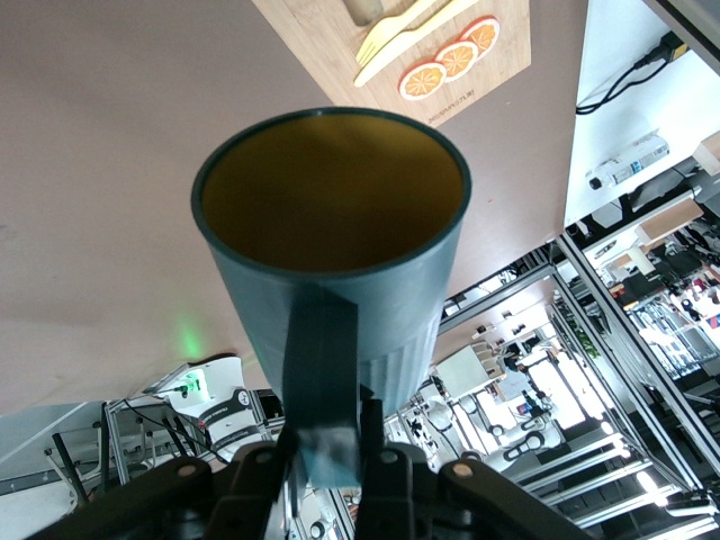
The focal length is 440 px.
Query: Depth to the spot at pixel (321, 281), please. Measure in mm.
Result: approximately 102 millimeters
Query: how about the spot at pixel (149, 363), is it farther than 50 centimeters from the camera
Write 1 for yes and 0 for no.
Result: 1
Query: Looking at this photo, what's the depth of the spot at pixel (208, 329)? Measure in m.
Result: approximately 0.923 meters
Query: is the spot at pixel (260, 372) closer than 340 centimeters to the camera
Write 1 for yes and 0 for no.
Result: 1
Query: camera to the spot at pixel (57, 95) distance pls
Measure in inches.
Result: approximately 14.3 inches
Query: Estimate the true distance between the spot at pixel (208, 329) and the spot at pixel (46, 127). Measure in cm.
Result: approximately 59.5 centimeters
